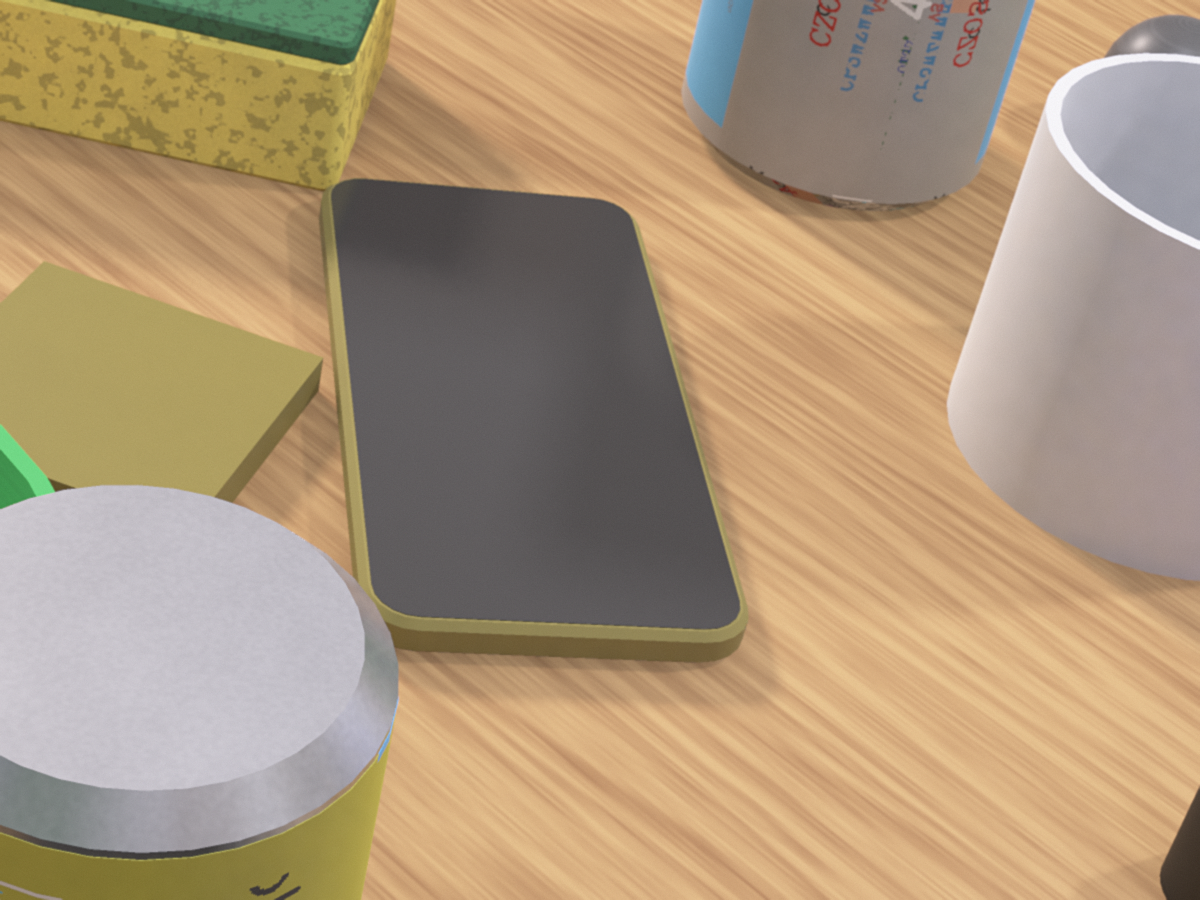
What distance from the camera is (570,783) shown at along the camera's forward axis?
0.42 meters

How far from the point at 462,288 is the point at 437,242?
0.02 m

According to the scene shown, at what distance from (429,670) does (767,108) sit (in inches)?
8.10

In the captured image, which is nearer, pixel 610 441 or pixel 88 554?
pixel 88 554

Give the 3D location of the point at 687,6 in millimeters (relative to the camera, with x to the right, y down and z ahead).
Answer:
(25, -125, 678)

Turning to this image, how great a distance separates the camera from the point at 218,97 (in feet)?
1.81

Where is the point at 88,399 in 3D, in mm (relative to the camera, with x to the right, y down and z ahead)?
(-100, -10, 472)

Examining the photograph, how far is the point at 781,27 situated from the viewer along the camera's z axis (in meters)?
0.58

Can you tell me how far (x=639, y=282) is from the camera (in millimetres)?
544

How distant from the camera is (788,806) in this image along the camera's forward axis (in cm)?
43.1

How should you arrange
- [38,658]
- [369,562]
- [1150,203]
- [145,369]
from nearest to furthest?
[38,658] → [369,562] → [145,369] → [1150,203]

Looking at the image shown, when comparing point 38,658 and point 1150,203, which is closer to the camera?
point 38,658

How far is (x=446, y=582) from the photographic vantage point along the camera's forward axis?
44.9cm

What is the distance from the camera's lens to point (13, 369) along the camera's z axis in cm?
47.5

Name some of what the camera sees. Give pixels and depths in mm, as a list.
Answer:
- phone (519, 429): 491 mm

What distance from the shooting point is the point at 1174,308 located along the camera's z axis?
0.47 m

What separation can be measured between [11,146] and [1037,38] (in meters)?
0.31

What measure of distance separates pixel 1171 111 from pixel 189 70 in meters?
0.22
